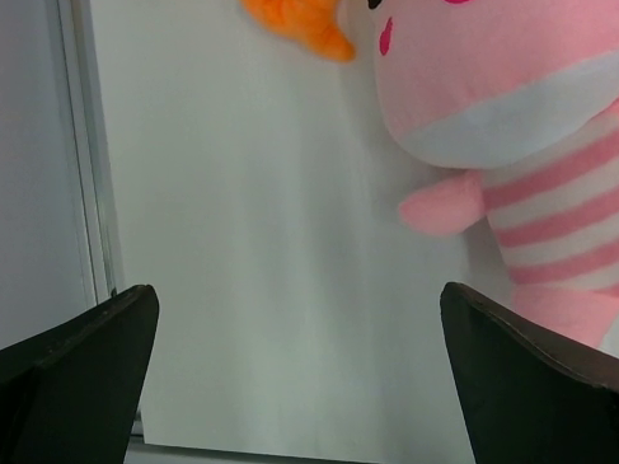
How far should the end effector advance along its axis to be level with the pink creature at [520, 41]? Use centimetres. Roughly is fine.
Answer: About 7 cm
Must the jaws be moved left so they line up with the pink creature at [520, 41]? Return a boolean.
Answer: False
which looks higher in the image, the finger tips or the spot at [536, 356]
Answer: The finger tips
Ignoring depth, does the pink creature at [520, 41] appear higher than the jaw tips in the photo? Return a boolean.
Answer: True
